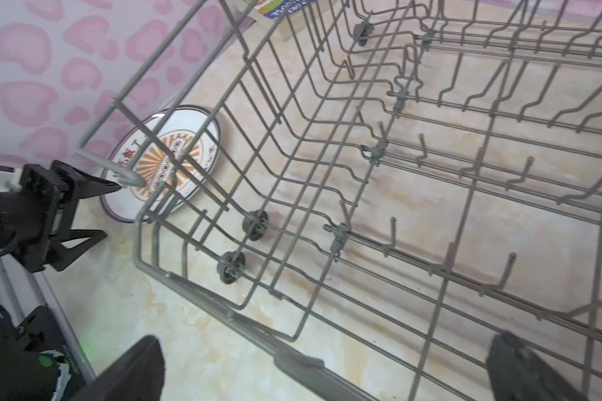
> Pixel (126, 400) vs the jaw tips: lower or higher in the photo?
lower
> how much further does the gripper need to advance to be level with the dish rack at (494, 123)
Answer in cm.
31.0 centimeters
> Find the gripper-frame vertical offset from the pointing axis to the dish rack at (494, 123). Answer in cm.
down 4.8 centimeters
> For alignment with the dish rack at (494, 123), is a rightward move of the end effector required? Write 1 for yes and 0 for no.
1
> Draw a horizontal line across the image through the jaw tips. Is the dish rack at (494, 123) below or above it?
above
